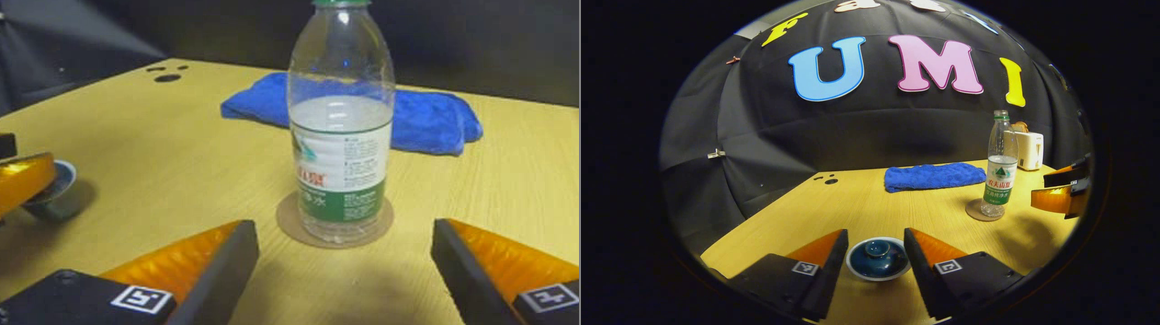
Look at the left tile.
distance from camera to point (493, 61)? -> approx. 19.0 inches
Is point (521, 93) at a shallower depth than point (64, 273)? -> no
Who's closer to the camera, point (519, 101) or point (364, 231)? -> point (364, 231)
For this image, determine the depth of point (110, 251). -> approx. 9.6 inches
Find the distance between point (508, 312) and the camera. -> approx. 2.9 inches
